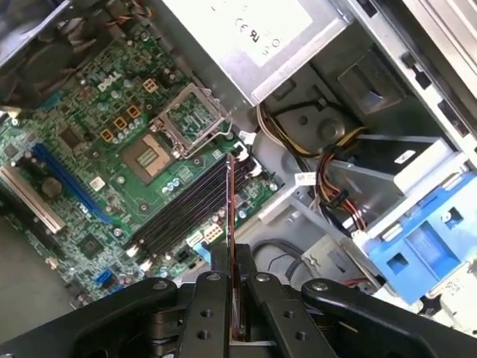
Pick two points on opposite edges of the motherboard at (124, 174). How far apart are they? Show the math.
Physical size ~ 25.0 cm
Edges: (37, 250), (214, 97)
Size in pixels = sqrt((214 - 37)**2 + (250 - 97)**2) = 234 px
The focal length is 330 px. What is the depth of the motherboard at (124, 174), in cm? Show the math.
Distance from the camera = focal length * physical size / size in pixels = 330 * 25.0 / 234 = 35.3 cm
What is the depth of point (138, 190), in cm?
35.4
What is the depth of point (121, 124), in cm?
33.9
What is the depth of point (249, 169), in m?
0.34
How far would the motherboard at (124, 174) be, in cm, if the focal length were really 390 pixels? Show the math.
Distance from the camera = focal length * physical size / size in pixels = 390 * 25.0 / 234 = 41.7 cm
